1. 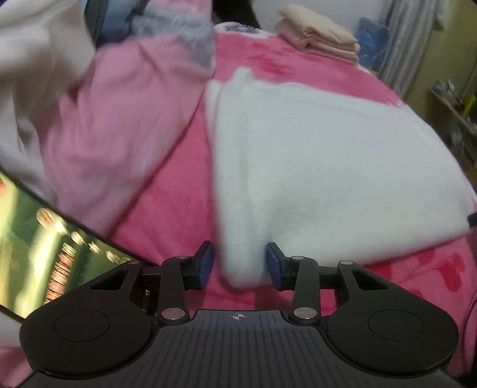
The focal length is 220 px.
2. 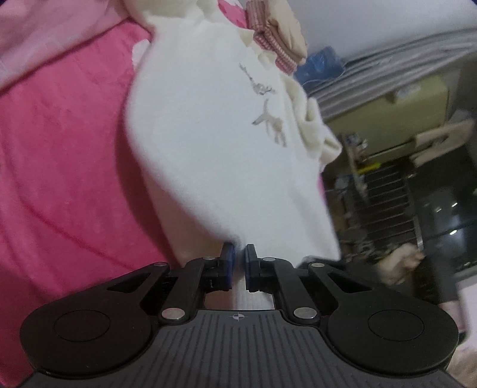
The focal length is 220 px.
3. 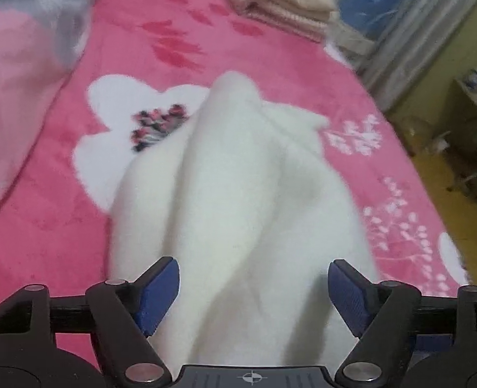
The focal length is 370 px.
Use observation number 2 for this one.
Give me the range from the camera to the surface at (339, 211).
Approximately 270.1 centimeters.
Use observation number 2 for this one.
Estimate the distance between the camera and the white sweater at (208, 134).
I'd estimate 23.6 centimeters.
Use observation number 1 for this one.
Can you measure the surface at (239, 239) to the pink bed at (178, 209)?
roughly 6.2 centimeters
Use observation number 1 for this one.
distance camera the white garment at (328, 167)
About 18.8 centimeters.
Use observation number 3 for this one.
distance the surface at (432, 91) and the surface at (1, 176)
Close to 207.5 centimeters.
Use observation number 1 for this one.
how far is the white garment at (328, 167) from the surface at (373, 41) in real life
That's roughly 166.4 centimeters.
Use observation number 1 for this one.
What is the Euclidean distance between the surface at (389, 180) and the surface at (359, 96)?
I get 31.0 centimeters.
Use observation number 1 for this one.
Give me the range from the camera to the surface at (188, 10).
It's 27.7 centimeters away.
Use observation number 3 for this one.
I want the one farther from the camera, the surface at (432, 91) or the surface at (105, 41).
My answer is the surface at (432, 91).
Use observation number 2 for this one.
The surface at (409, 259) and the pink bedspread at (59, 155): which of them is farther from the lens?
It's the surface at (409, 259).
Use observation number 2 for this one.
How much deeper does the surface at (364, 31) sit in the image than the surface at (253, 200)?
About 92.4 centimeters.
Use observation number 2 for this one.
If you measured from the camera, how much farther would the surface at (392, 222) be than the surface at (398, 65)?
The surface at (392, 222) is farther by 131.6 centimeters.
